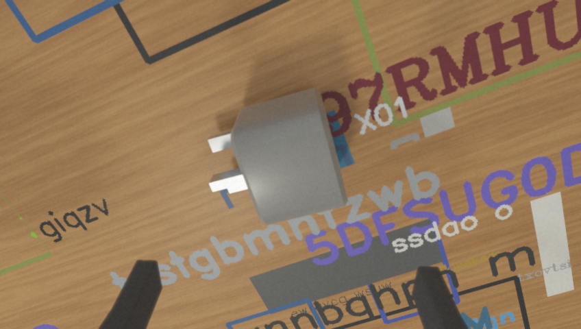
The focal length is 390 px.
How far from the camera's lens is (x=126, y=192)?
199 mm

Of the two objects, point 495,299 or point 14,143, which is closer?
point 14,143

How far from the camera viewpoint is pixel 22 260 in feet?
0.72

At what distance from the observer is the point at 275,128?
0.14 m

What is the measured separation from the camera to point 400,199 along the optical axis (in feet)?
0.65

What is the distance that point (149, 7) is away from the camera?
6.32 inches

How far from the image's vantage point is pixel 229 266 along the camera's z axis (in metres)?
0.22

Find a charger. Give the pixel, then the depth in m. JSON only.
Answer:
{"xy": [283, 158], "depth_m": 0.146}

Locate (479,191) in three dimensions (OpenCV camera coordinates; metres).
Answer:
(0.096, 0.014, 0.197)

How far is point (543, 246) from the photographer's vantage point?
0.693 feet

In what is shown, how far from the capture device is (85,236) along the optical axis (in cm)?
21.1

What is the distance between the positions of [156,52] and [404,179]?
5.16 inches

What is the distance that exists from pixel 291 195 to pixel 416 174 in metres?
0.07

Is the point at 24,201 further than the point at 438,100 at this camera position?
Yes

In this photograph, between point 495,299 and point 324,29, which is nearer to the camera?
point 324,29

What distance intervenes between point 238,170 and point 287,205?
2.6 cm

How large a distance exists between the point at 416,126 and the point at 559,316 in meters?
0.16

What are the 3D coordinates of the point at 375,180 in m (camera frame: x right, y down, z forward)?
(0.043, 0.008, 0.195)
